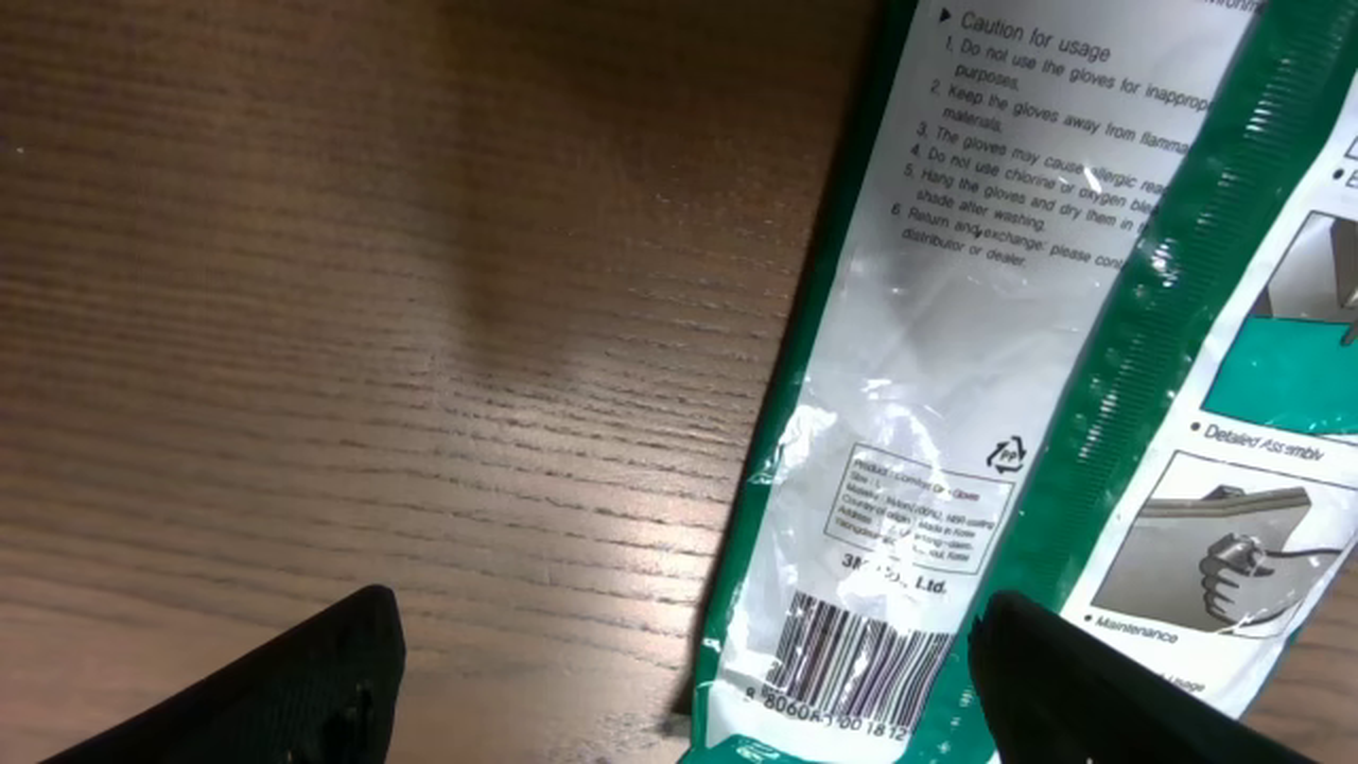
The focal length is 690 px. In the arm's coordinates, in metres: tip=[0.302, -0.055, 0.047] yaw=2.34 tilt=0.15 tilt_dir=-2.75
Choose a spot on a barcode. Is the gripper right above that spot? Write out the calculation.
Barcode: at (856, 669)
Going straight down, the gripper lands at: (665, 454)
Gap right in the picture ≈ 0.044 m
Gap up in the picture ≈ -0.049 m
Picture right, in the arm's axes = (cos(yaw), sin(yaw)) = (cos(2.34), sin(2.34)) = (-0.696, 0.718)
Picture up, in the arm's axes = (-sin(yaw), cos(yaw)) = (-0.718, -0.696)
Move = gap right × picture right + gap up × picture up = 0.044 × (-0.696, 0.718) + (-0.049) × (-0.718, -0.696) = (0.005, 0.066) m
New position = tip + move = (0.302, -0.055) + (0.005, 0.066) = (0.307, 0.011) m
Distance to move = √(0.005² + 0.066²) = 0.066 m
Lined up (within 0.02 m)? 0.066 ≥ 0.02, so no
